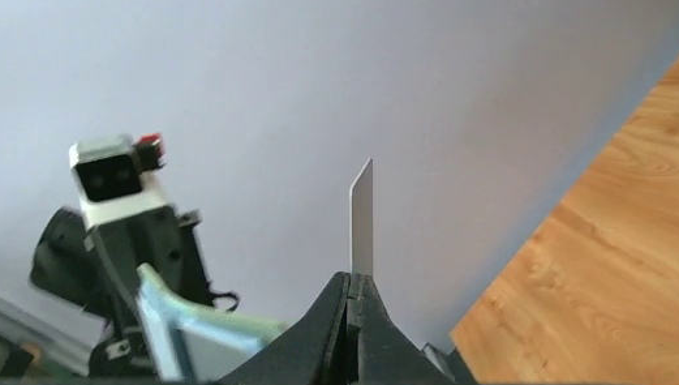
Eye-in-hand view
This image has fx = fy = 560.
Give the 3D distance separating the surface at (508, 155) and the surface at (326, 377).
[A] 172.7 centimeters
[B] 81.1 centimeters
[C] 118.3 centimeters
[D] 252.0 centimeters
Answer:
B
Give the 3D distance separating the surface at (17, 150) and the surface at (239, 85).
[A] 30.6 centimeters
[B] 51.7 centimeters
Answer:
A
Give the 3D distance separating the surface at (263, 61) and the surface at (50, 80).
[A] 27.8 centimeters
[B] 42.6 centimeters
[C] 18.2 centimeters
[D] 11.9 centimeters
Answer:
A
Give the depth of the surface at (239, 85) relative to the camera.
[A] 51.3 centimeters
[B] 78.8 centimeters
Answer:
B
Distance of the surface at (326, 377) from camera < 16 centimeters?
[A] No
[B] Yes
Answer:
B
